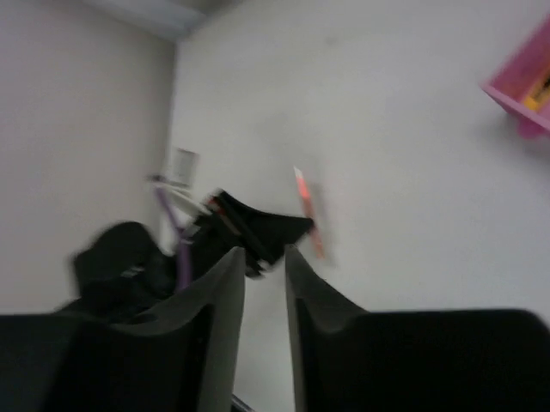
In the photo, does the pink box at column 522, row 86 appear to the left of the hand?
No.
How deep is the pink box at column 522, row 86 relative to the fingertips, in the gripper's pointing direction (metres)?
0.175 m.
